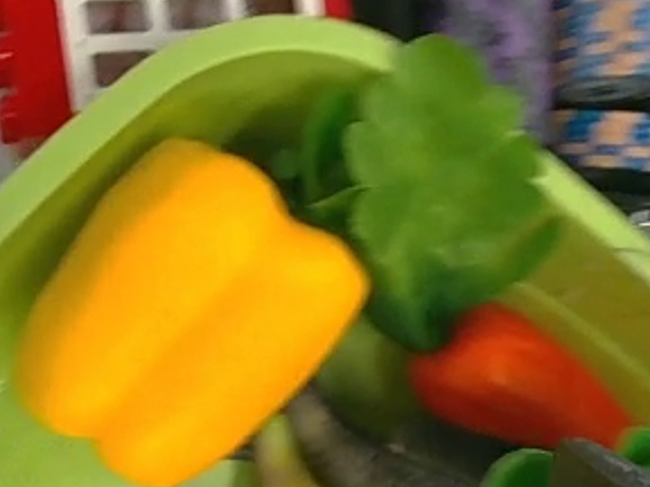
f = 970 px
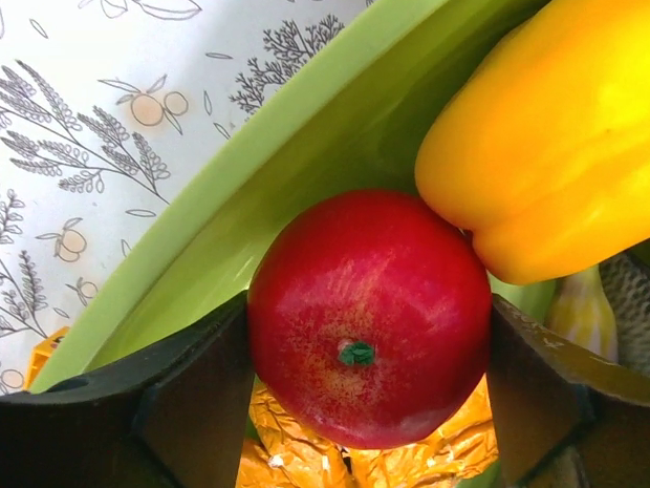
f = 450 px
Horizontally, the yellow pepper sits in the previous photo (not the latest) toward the left.
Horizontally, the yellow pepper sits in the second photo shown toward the right.
